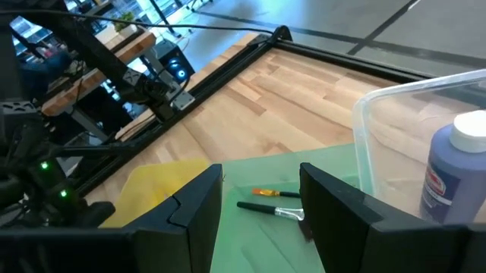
1. how much do we translate the arm in the plane perpendicular to the gripper's axis to target the blue-purple paint bottle
Right 6.8 inches, then down 2.4 inches.
2. How far past the fingertips, in the pointing direction, is the blue-purple paint bottle?
Roughly 3.5 inches.
3. What depth does the camera see the handle at (259, 208) at?
Roughly 15.7 inches.
4. What horizontal-and-vertical displacement aligns the gripper with the brush at (292, 213)?
Right 2.5 inches, then down 7.2 inches.
